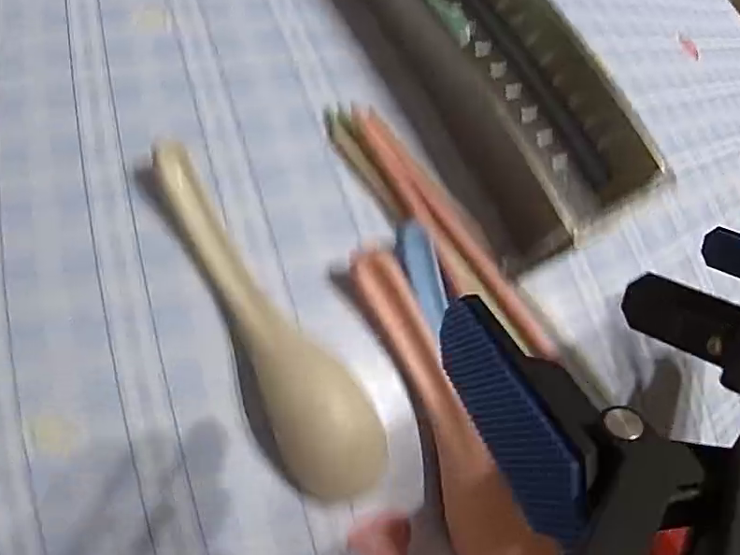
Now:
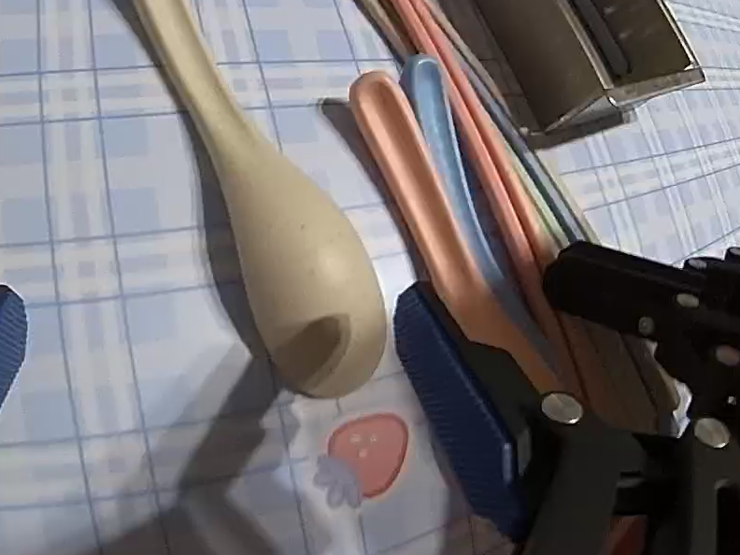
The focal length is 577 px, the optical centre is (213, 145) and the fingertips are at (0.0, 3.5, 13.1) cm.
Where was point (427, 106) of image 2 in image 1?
[418, 267]
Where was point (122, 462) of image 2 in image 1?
out of view
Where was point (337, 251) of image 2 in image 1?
[344, 404]
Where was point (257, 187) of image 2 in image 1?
[279, 359]
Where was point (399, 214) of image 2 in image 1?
[398, 365]
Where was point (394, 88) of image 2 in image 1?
[388, 260]
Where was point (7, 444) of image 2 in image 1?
out of view
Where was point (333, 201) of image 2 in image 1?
[341, 363]
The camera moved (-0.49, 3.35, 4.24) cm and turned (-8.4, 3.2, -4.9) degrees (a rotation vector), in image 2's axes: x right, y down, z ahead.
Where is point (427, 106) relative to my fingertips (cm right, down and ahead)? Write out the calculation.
In image 1: (418, 267)
Lens distortion: too large to triangulate
Depth by eye ≈ 17.3 cm
Right of the camera ≈ 6.8 cm
Down from the camera ≈ -1.3 cm
From the fingertips = (right, down, depth) − fingertips = (6.8, -1.3, 17.3) − (0.0, 3.5, 13.1) = (6.8, -4.8, 4.2) cm
Between the fingers? no
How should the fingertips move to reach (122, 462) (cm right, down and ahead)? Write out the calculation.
In image 1: out of view, so can't triangulate
Depth by eye ≈ 12.2 cm
Right of the camera ≈ -2.2 cm
Down from the camera ≈ 7.6 cm
From the fingertips = (right, down, depth) − fingertips = (-2.2, 7.6, 12.2) − (0.0, 3.5, 13.1) = (-2.2, 4.1, -0.9) cm
Between the fingers? no
